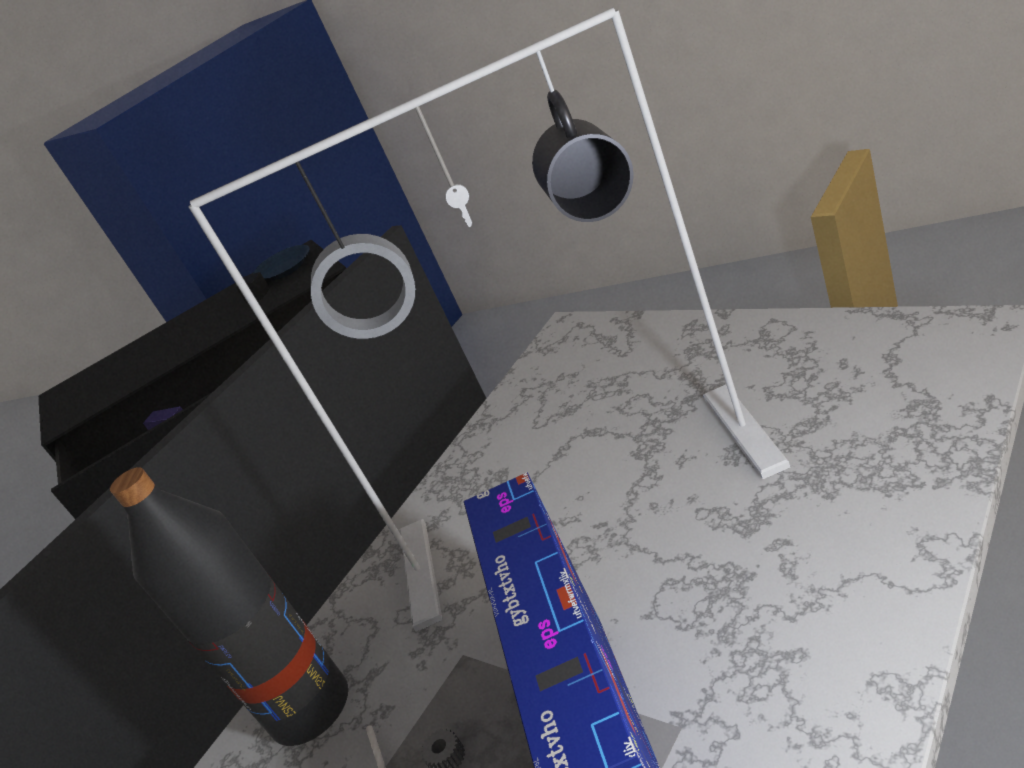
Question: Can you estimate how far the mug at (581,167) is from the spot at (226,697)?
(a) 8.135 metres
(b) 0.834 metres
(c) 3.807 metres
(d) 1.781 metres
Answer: (b) 0.834 metres

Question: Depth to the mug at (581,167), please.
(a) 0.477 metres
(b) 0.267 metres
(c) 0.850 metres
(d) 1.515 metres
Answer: (c) 0.850 metres

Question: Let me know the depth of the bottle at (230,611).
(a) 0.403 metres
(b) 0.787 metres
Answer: (b) 0.787 metres

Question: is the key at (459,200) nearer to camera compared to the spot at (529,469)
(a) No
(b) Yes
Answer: (b) Yes

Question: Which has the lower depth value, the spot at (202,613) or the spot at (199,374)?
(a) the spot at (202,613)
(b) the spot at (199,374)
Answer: (a) the spot at (202,613)

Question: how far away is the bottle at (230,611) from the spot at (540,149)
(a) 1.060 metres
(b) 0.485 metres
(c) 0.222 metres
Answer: (b) 0.485 metres

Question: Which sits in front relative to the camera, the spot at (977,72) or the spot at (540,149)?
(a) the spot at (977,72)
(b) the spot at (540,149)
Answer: (b) the spot at (540,149)

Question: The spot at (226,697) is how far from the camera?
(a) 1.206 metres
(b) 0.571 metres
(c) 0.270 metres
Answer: (a) 1.206 metres

